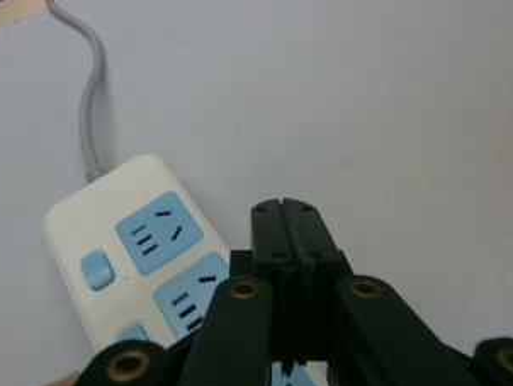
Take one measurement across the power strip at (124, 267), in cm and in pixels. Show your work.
Physical span ≈ 6.9 cm
Opposite edges: (73, 298), (204, 220)
Span in the image = √((204 − 73)² + (298 − 220)²) = 152 px
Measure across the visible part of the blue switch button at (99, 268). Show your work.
Physical span ≈ 1.2 cm
Opposite edges: (85, 276), (109, 264)
Span in the image = √((109 − 85)² + (276 − 264)²) = 27 px
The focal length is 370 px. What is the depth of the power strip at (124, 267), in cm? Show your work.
Distance from the camera = focal length × physical span / span in the image = 370 × 6.9 / 152 = 16.8 cm
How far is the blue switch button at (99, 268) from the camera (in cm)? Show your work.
Distance from the camera = focal length × physical span / span in the image = 370 × 1.2 / 27 = 16.4 cm
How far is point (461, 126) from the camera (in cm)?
22.8
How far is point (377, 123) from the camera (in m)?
0.237
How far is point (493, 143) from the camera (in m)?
0.220
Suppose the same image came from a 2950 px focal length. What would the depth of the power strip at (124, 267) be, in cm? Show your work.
Distance from the camera = focal length × physical span / span in the image = 2950 × 6.9 / 152 = 133.9 cm
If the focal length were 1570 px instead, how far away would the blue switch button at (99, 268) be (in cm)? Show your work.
Distance from the camera = focal length × physical span / span in the image = 1570 × 1.2 / 27 = 69.8 cm
